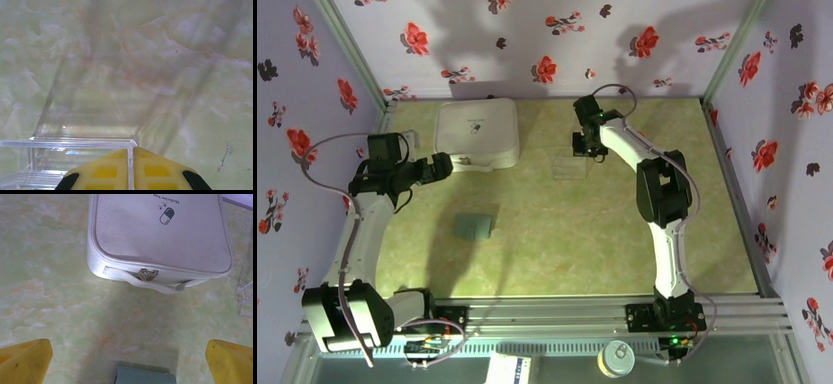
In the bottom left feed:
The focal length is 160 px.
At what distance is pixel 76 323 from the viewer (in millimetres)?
264

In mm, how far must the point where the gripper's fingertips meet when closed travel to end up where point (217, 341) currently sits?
50

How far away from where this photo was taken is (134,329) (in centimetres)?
28.8

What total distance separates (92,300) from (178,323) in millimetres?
178

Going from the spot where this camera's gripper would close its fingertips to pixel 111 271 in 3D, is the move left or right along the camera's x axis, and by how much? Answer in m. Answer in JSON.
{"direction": "left", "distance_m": 0.026}

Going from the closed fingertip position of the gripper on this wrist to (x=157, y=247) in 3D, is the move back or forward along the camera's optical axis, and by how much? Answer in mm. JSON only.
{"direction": "forward", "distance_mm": 145}

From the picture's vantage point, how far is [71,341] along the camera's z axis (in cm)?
25.5

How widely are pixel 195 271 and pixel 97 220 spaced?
0.552ft

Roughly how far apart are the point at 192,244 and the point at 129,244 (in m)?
0.112

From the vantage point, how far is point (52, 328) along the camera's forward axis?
252mm

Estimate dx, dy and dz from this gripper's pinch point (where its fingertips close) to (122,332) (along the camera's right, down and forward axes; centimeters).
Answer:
(-0.8, 4.9, 18.6)

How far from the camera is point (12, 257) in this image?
26.3 cm

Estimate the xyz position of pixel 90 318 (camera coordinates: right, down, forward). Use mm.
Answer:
(-63, 51, 272)

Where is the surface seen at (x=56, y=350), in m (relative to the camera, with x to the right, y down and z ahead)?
(-0.111, 0.098, 0.245)

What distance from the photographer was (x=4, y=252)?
26.1 cm

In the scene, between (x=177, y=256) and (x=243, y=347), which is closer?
(x=243, y=347)

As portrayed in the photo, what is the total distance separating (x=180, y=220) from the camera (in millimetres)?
269

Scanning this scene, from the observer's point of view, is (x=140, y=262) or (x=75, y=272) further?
(x=75, y=272)

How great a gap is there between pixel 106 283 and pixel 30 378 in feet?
0.744

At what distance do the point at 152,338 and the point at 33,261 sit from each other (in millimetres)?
256

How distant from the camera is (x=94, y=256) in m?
0.228

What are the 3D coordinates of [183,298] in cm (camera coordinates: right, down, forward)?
(12.2, 2.1, 33.5)

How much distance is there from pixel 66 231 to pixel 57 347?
0.701 feet

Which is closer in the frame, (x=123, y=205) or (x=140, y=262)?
(x=140, y=262)

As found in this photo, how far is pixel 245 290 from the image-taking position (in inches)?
15.39

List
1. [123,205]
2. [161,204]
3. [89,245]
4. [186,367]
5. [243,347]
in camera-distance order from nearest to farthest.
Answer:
1. [243,347]
2. [89,245]
3. [123,205]
4. [161,204]
5. [186,367]

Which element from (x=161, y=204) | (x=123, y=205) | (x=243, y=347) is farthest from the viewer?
(x=161, y=204)
